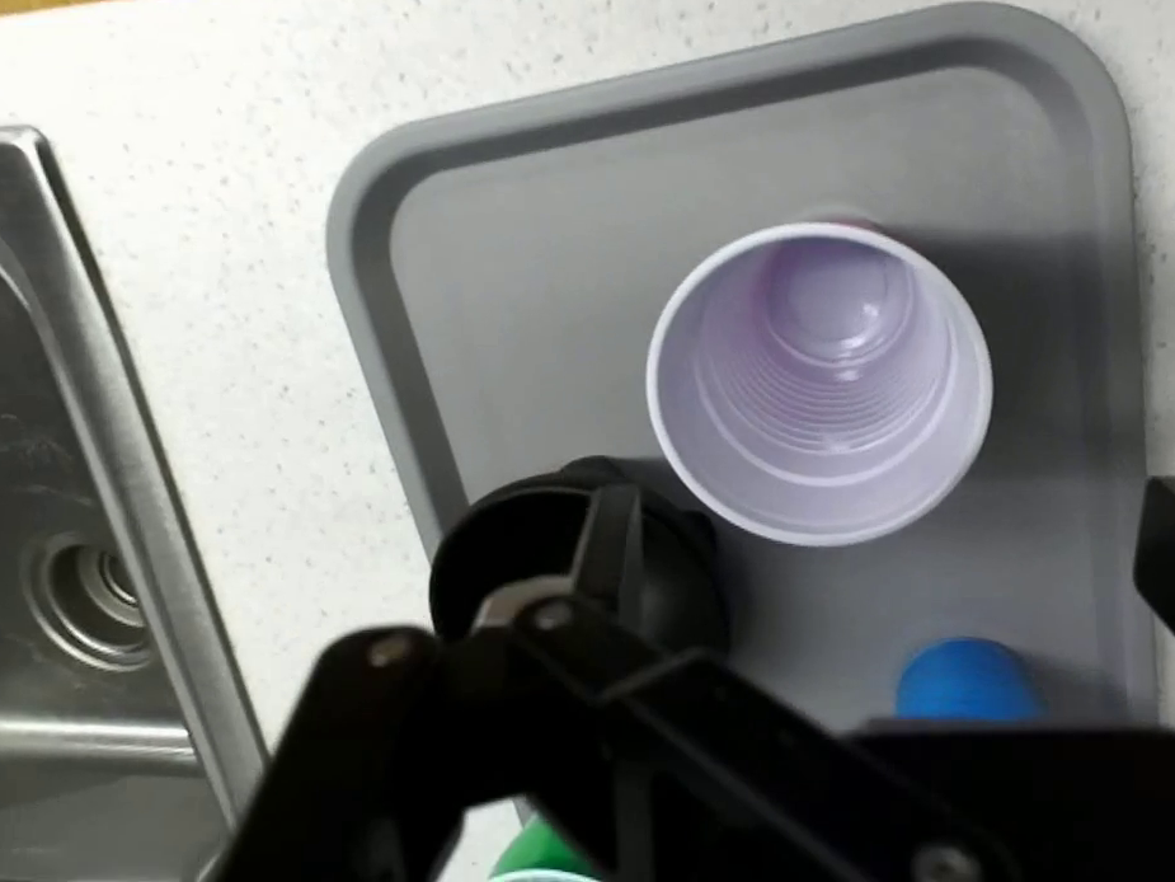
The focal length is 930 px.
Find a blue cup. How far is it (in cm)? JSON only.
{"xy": [964, 680], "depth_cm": 37.7}
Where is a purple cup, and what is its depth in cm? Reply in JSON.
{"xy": [817, 362], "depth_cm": 37.1}
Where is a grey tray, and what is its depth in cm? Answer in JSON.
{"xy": [530, 212], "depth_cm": 36.9}
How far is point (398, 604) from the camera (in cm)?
45.6
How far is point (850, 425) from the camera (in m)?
0.318
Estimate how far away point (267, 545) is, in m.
0.456
